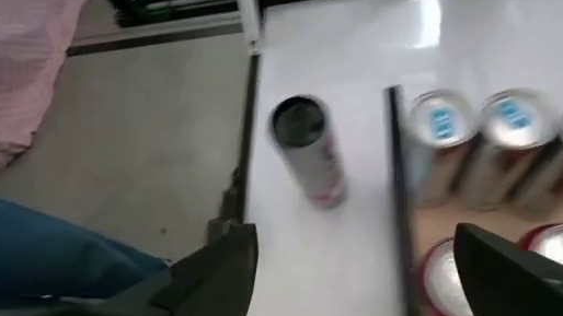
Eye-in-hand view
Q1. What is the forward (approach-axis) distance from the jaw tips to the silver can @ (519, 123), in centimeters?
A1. The approach-axis offset between the TCP and the silver can @ (519, 123) is 15.6 centimetres.

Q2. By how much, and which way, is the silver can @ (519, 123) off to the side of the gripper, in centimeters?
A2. To line the gripper up with the silver can @ (519, 123), it needs to move 12.9 centimetres right.

